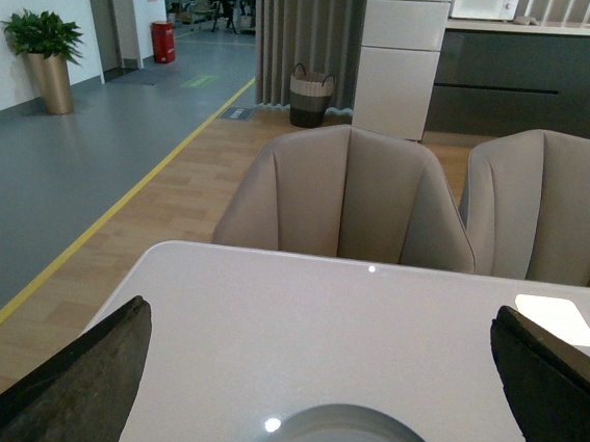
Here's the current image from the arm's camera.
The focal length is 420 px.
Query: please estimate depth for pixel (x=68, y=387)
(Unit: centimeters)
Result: approx. 6.7cm
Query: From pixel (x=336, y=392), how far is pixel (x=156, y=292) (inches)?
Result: approx. 12.6in
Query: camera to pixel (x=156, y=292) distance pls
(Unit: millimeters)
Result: approx. 642mm
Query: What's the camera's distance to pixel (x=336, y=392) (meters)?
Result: approx. 0.487m
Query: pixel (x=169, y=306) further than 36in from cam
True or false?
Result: false
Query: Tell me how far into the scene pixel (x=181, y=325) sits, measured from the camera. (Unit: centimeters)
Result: approx. 58.4cm
